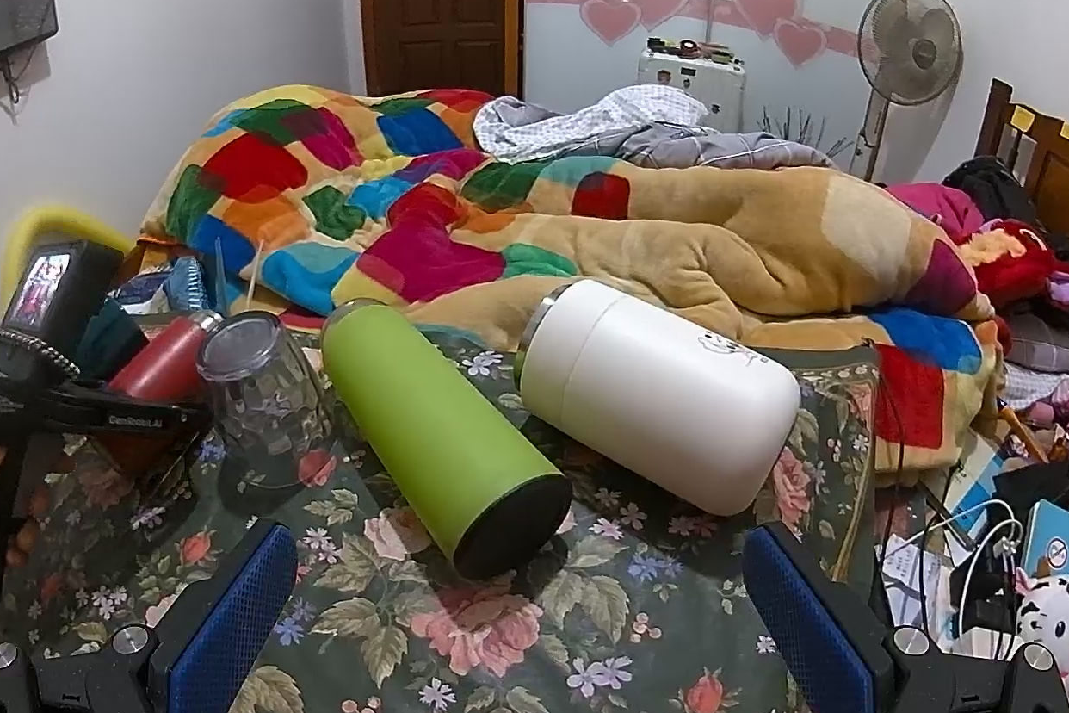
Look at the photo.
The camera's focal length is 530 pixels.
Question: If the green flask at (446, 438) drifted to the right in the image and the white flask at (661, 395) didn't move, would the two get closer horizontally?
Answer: Yes

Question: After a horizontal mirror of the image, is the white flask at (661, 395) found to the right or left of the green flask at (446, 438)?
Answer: Left

